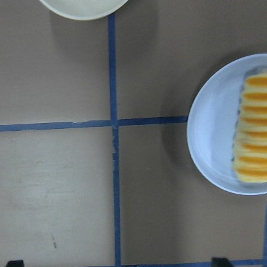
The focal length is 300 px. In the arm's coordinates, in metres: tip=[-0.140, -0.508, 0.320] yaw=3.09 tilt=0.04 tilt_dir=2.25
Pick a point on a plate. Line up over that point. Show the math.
Plate: pixel (211, 122)
Spot straight below the gripper: (94, 165)
Error right in the picture ≈ 0.184 m
Error up in the picture ≈ 0.066 m
Picture right, in the arm's axes = (cos(yaw), sin(yaw)) = (cos(3.09), sin(3.09)) = (-0.999, 0.052)
Picture up, in the arm's axes = (-sin(yaw), cos(yaw)) = (-0.052, -0.999)
Move = error right · picture right + error up · picture up = 0.184 · (-0.999, 0.052) + 0.066 · (-0.052, -0.999) = (-0.187, -0.056) m
Goal = tip + move = (-0.140, -0.508) + (-0.187, -0.056) = (-0.327, -0.564) m
Length of the move = √((-0.187)² + (-0.056)²) = 0.195 m
Lined up before the move (within 0.02 m)? 0.195 ≥ 0.02, so no
